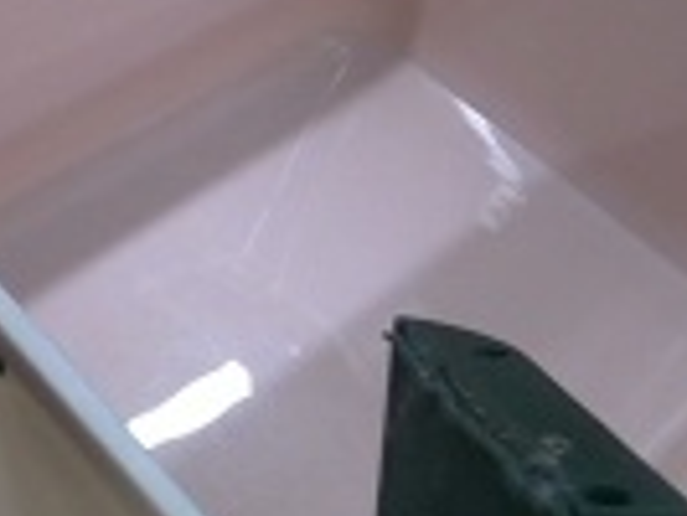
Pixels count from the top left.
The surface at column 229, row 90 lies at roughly 0.295 metres from the camera.
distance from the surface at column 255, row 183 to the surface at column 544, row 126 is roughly 0.080 metres
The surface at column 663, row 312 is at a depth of 0.294 metres.
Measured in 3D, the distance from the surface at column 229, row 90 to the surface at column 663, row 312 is 0.120 metres.
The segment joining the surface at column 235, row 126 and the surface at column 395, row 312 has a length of 0.064 metres.
